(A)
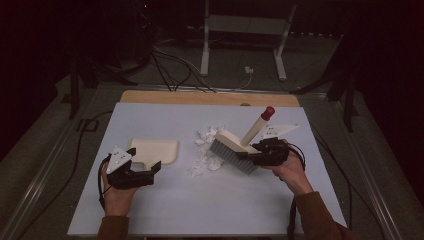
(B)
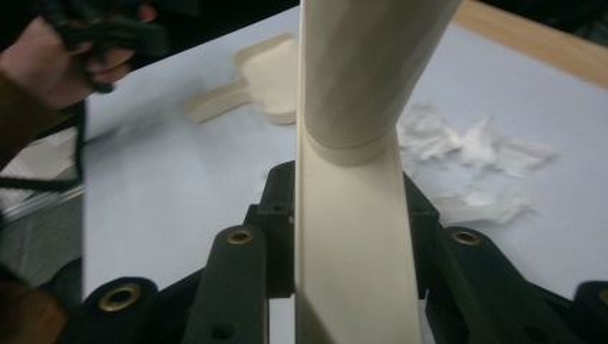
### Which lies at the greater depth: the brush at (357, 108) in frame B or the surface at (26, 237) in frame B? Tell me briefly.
That's the surface at (26, 237) in frame B.

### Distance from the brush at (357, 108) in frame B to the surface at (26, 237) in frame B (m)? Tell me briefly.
It comes to 1.600 metres.

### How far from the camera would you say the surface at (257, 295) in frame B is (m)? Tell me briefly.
Maybe 0.056 metres.

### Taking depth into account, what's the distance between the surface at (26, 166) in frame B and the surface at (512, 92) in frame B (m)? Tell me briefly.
Just about 1.844 metres.

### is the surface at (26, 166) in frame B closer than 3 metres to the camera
Yep.

